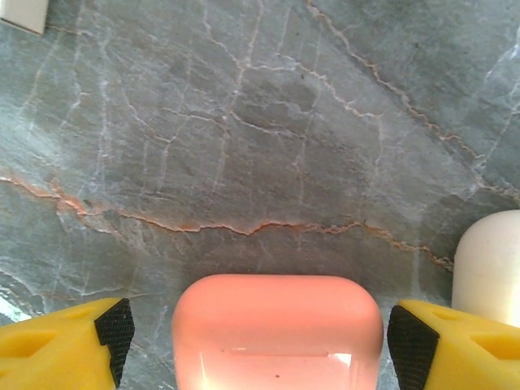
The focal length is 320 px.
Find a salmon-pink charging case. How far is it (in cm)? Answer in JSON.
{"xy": [252, 332], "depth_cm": 8.3}
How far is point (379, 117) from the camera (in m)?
0.090
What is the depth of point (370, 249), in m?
0.099
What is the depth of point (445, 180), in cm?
9.4
